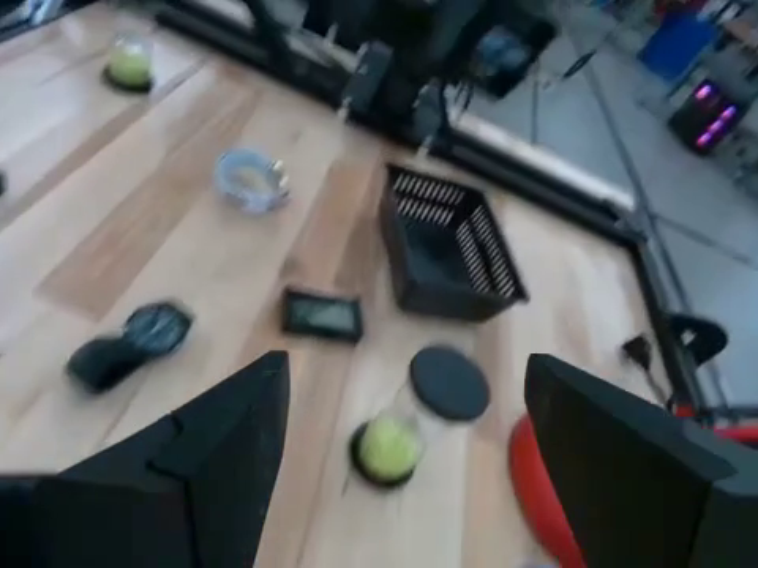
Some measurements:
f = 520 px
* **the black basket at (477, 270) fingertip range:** 40.1 centimetres.
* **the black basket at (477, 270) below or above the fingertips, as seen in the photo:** Above.
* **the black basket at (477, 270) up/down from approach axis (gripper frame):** Down 10.4 centimetres.
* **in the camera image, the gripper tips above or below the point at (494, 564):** Above.
